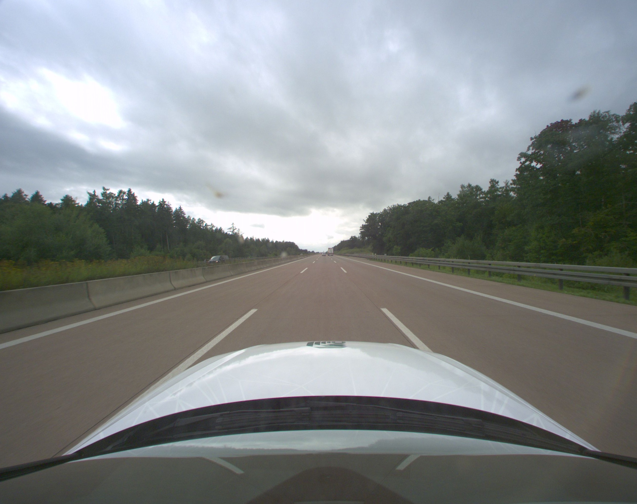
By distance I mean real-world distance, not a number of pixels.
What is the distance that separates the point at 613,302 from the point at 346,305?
299 inches

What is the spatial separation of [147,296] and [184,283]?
100 inches

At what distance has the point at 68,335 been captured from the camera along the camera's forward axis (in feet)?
15.3

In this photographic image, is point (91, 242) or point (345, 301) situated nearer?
point (345, 301)

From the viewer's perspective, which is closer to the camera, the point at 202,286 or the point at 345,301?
the point at 345,301

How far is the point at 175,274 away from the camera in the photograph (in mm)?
10692

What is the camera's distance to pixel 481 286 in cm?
1017

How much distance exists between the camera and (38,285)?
584cm

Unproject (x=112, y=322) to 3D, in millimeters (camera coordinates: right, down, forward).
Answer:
(-4816, 1636, 5457)

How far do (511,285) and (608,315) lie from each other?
17.1 ft

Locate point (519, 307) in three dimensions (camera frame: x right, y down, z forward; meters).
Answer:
(5.26, 1.49, 6.38)

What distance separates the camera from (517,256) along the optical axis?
4929cm

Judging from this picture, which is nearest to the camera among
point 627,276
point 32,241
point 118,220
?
point 627,276

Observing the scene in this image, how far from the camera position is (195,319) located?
18.6ft

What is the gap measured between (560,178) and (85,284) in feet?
158

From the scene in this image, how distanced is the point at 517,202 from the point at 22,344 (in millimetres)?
93381

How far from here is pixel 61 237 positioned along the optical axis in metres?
37.9

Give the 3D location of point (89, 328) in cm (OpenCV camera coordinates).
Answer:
(-494, 163, 505)

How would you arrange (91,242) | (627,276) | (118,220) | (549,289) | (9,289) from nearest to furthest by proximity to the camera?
(9,289)
(627,276)
(549,289)
(91,242)
(118,220)

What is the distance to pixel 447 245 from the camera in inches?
3140

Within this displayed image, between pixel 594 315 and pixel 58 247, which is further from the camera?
pixel 58 247

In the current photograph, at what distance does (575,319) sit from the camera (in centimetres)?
514

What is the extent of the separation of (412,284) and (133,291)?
11.2 m
